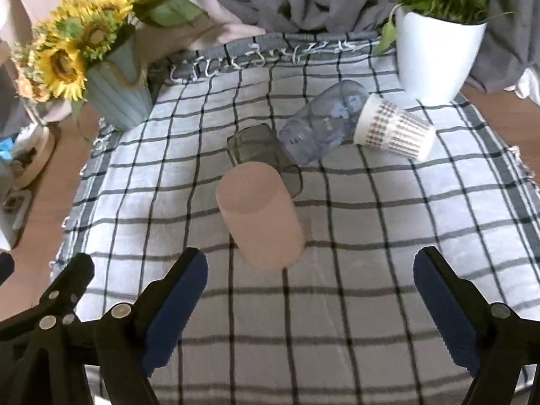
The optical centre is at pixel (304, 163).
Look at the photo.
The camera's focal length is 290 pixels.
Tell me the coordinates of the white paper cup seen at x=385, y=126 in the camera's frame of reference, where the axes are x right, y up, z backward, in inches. (3.6, 2.1, -13.4)
